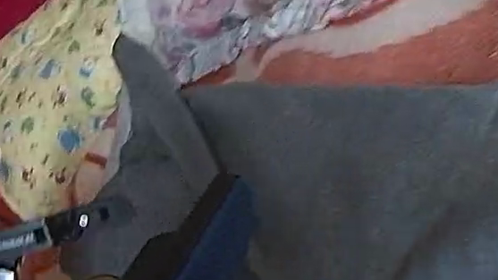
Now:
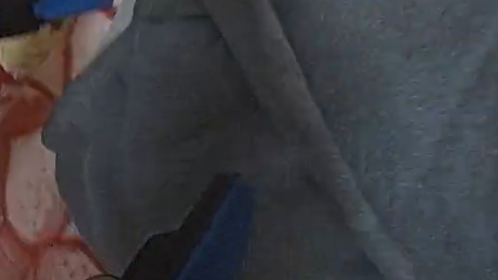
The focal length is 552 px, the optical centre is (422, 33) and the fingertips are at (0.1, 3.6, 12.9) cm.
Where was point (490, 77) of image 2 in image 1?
[331, 164]
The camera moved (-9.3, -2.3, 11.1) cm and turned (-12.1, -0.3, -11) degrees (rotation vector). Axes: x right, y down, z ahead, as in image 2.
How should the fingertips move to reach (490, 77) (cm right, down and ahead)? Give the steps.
In image 1: (331, 164)
Lens distortion: small
Corrected for the turn = (331, 164) rotated by (12.1, 0.3, 11) degrees = (324, 27)
Shift in x = 324 - 490 = -166 px
Pixels from centre = 324 - 422 = -98 px
Depth = (focal length * move right - pixels from centre * move ahead) / shift = (552 * (-9.3) - (-98) * 11.1) / (-166) = (-5133.6 - (-1087.8)) / (-166) = -4045.8 / (-166) = 24.4 cm
Right of the camera = (x - centre x) * depth / focal length = (490 - 422) * 24.4 / 552 = 3.0 cm
Down from the camera = (y - centre y) * depth / focal length = (77 - 33) * 24.4 / 552 = 1.9 cm
Offset = (right, down, depth) - fingertips = (3.0, 1.9, 24.4) - (0.1, 3.6, 12.9) = (2.9, -1.7, 11.5) cm
Would the fingertips close on that exact spot? no
